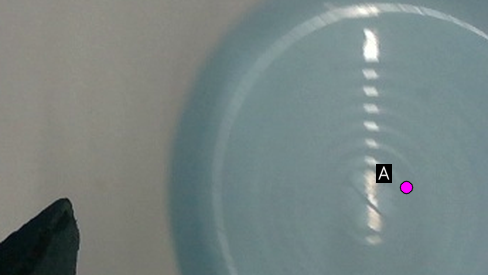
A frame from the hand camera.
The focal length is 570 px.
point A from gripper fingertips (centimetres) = 13
